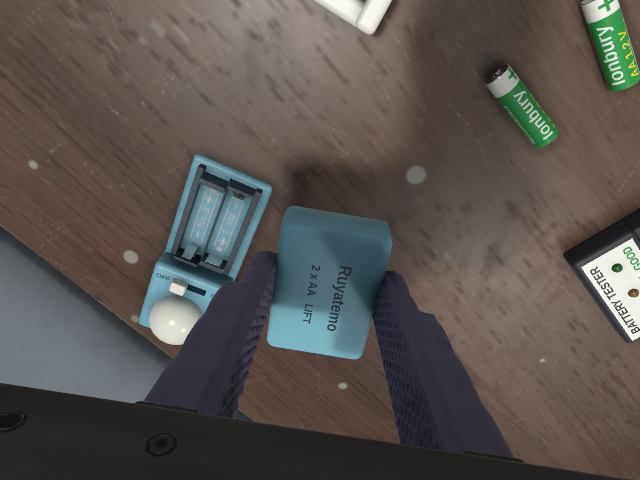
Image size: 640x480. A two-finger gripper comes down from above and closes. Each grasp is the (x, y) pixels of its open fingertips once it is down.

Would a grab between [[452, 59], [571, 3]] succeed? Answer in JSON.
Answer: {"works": false, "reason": "misses"}

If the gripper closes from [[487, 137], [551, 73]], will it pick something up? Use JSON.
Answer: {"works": true}

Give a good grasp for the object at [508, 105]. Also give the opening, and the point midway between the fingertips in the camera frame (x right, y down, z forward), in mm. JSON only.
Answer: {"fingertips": [[490, 129], [548, 81]], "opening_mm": 37, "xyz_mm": [111, -75, 233]}

